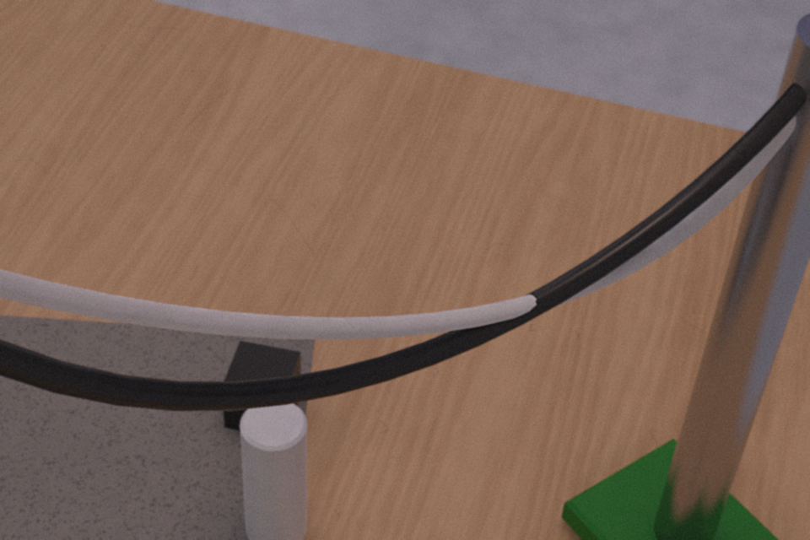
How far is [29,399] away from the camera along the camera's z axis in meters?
0.671

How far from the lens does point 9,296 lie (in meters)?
0.293

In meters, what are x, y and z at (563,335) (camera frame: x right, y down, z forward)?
(0.080, 0.033, 0.718)

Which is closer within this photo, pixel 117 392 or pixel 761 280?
pixel 117 392

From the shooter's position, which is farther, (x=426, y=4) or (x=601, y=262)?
(x=426, y=4)

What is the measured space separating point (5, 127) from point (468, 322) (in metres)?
0.487

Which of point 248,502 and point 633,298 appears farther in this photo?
point 633,298

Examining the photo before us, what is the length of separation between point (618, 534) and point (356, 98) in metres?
0.340

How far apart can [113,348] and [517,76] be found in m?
1.328

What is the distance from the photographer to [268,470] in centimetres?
57.5

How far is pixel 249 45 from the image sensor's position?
0.881m

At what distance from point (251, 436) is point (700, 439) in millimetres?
177

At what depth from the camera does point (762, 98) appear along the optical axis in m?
1.945

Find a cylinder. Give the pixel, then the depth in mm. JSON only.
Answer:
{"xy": [274, 472], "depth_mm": 576}

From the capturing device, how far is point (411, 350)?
0.401 meters

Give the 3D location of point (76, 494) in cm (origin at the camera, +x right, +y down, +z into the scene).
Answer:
(-14.6, 10.0, 63.4)

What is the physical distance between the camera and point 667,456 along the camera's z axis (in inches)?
25.42

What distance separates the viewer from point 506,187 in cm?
79.7
